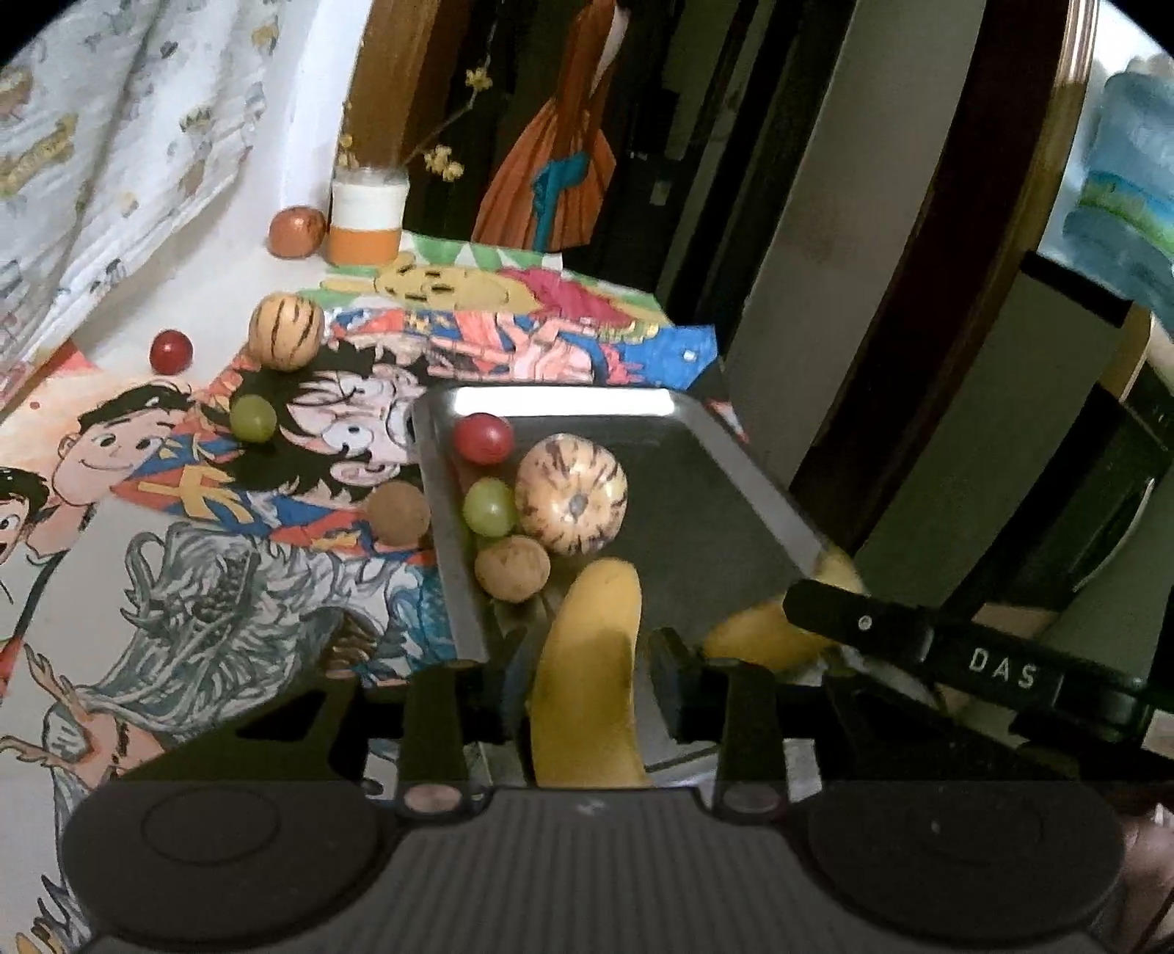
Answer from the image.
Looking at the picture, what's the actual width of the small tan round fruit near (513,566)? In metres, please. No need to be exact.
0.03 m
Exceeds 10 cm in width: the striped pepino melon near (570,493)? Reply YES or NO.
NO
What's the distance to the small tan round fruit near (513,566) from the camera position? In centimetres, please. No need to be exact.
21 cm
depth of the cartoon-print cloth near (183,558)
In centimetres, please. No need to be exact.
17 cm
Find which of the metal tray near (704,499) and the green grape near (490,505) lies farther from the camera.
the metal tray
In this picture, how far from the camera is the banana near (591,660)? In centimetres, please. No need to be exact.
17 cm
